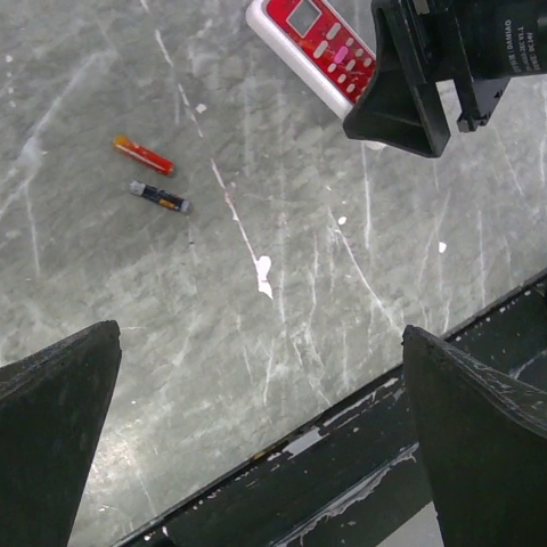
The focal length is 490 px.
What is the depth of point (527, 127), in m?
0.497
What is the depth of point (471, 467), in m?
0.097
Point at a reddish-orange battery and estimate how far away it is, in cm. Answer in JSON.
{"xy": [124, 145], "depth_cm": 33.4}
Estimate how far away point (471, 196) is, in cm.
46.5
